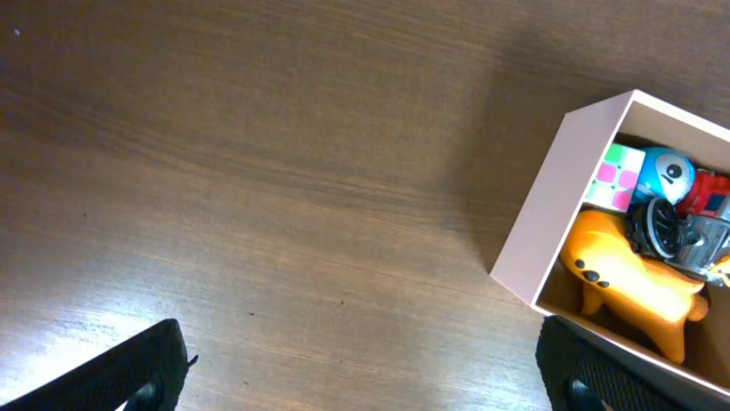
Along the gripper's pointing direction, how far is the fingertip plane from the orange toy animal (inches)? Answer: 7.5 inches
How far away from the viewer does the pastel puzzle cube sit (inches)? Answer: 13.0 inches
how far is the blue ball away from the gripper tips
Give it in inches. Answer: 14.0 inches
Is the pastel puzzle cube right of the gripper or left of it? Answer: right
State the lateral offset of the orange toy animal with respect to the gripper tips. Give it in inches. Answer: 9.2 inches to the right
